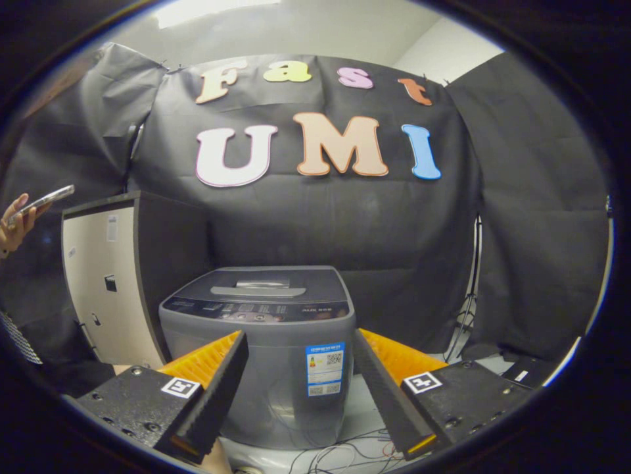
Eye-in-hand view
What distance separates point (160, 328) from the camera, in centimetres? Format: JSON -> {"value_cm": 30.4}
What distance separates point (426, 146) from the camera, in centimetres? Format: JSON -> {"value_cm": 81.3}
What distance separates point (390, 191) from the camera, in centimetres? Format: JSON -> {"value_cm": 77.0}
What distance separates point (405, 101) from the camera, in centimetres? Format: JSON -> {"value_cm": 83.4}
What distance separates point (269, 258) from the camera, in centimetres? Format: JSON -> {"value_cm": 70.3}
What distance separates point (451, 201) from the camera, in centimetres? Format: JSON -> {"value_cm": 80.8}
